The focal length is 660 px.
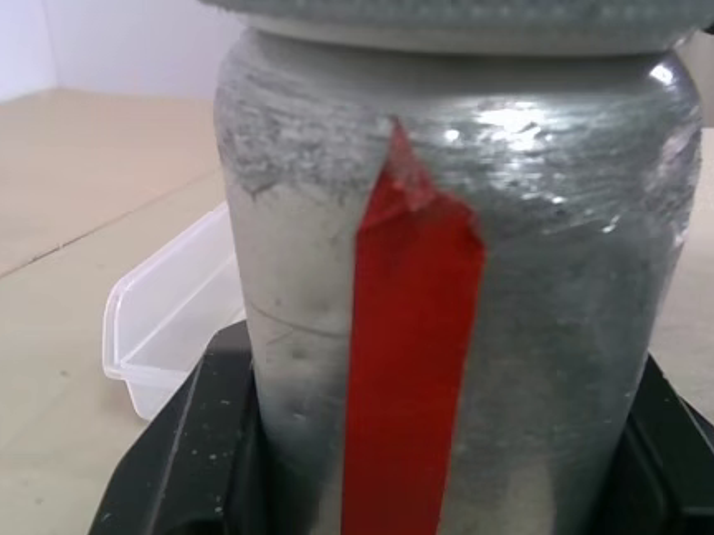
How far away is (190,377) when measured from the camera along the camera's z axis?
0.241 ft

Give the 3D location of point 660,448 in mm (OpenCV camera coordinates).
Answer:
(30, 18, 64)

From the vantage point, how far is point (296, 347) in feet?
0.198

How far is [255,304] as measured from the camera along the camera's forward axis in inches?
2.47

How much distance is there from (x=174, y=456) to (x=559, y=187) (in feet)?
0.143

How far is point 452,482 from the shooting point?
61 mm

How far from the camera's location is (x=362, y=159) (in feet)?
0.182

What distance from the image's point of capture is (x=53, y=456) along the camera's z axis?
203mm

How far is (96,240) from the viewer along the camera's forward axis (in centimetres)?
37.1

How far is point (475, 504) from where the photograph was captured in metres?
0.062

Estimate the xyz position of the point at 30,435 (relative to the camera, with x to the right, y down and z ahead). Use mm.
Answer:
(-109, 56, 212)

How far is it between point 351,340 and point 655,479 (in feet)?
0.107

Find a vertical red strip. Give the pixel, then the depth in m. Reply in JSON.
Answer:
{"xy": [404, 408], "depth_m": 0.058}

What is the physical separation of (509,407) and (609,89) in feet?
0.094
